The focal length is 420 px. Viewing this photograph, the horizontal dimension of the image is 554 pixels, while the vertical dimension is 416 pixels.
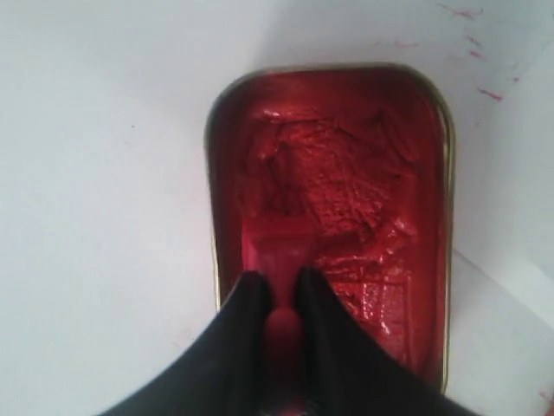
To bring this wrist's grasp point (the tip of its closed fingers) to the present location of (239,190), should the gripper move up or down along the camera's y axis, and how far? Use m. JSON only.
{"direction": "up", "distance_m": 0.031}

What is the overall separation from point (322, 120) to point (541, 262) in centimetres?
9.9

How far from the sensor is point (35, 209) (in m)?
0.190

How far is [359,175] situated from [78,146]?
117mm

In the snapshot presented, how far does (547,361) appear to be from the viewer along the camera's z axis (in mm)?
170

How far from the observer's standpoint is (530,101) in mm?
154

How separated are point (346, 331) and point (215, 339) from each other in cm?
2.6

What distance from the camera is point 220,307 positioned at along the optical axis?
0.171 metres

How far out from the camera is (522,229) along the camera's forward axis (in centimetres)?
16.2

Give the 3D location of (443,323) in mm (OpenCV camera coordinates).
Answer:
(64, 51, 164)

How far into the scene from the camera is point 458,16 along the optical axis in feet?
0.497

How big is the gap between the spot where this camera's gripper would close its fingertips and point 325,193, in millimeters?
57

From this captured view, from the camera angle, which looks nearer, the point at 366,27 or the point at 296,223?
the point at 296,223

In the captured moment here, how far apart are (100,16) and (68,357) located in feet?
0.499

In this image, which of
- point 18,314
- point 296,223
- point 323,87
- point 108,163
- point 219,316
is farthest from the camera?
point 18,314

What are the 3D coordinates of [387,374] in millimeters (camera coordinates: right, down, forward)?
(18, 30, 70)

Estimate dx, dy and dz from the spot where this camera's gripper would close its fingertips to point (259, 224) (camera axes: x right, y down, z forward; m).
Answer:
(-0.006, -0.021, 0.007)

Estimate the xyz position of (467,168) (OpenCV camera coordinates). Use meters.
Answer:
(0.072, -0.008, 0.161)

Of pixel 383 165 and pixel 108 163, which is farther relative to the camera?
pixel 108 163

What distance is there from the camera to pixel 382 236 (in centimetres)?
15.9

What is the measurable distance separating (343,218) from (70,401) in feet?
0.521

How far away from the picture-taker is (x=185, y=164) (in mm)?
175

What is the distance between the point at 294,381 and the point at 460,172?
4.05 inches

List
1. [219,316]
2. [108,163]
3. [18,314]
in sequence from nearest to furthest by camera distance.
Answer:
[219,316] → [108,163] → [18,314]

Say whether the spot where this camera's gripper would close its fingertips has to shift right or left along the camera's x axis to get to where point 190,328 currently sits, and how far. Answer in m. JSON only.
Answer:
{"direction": "left", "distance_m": 0.039}

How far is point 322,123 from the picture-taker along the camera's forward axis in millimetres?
154

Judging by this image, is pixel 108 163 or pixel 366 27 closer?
pixel 366 27
